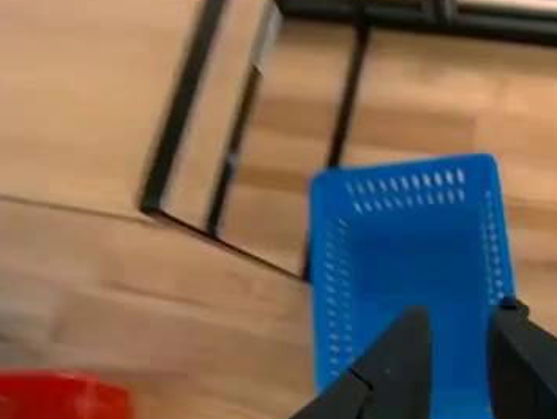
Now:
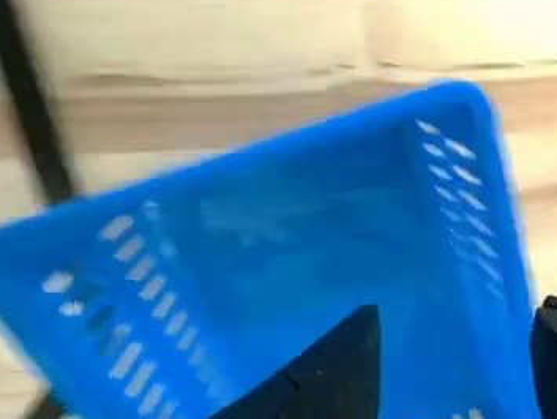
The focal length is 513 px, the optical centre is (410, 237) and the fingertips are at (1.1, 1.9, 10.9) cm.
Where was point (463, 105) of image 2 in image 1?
[487, 159]
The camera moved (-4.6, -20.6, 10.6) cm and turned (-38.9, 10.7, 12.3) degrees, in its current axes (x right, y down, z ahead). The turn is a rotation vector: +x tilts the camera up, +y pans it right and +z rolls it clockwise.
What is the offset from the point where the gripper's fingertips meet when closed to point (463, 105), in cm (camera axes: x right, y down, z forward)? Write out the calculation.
Same point in image 1: (487, 159)
Lens distortion: small
Without the rotation = (487, 159) rotated by (38.9, -10.7, -12.3) degrees = (322, -331)
Shift in y = -331 - 105 = -436 px
Pixels from centre = -331 - 237 = -568 px
Depth = (focal length * move down - pixels from centre * move ahead) / shift = (513 * (-20.6) - (-568) * 10.6) / (-436) = (-10567.8 - (-6020.8)) / (-436) = -4547 / (-436) = 10.4 cm
Right of the camera = (x - centre x) * depth / focal length = (463 - 410) * 10.4 / 513 = 1.1 cm
Down from the camera = (y - centre y) * depth / focal length = (105 - 237) * 10.4 / 513 = -2.7 cm
Offset = (right, down, depth) - fingertips = (1.1, -2.7, 10.4) - (1.1, 1.9, 10.9) = (0.0, -4.6, -0.5) cm
Between the fingers? no
